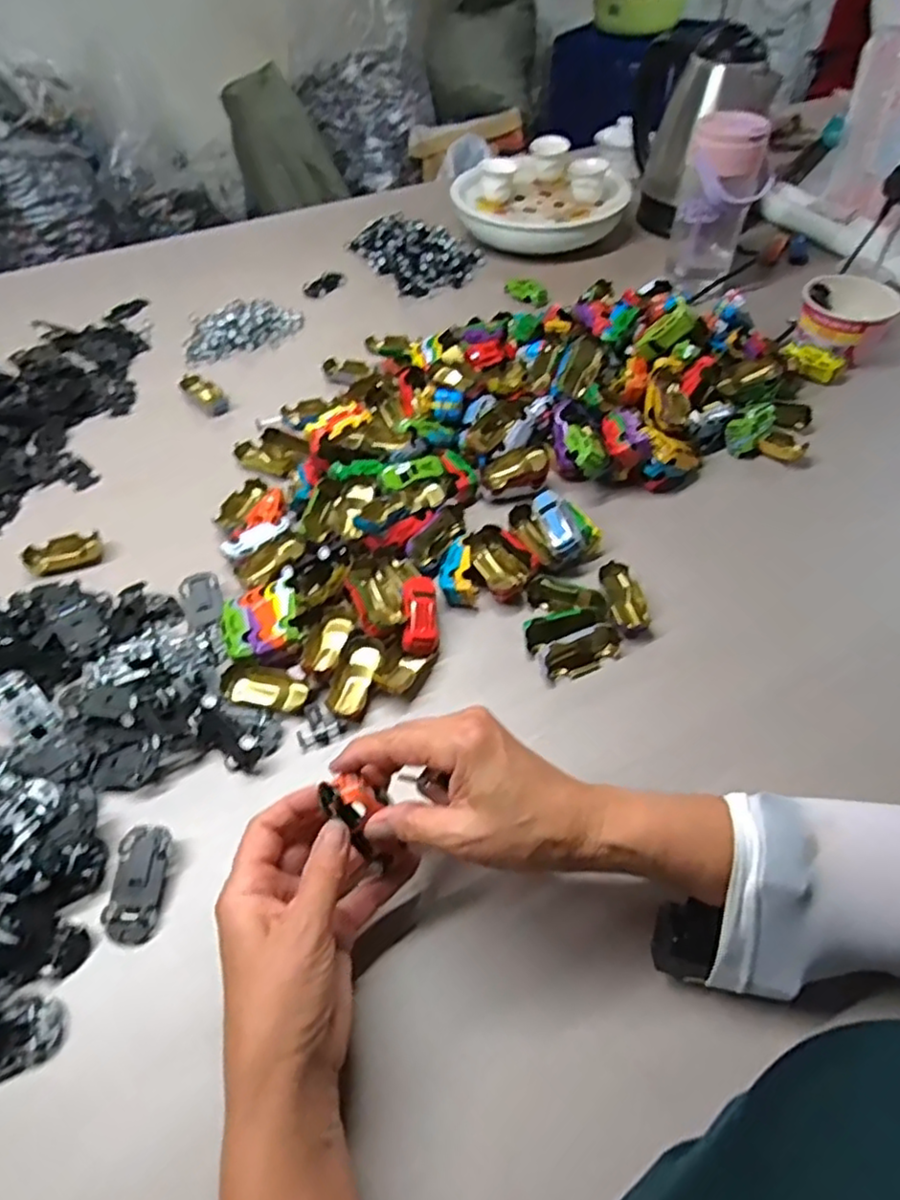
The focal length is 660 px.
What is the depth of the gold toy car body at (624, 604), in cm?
54.3
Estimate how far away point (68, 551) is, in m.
0.581
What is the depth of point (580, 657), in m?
0.489
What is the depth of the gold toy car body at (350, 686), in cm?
50.0
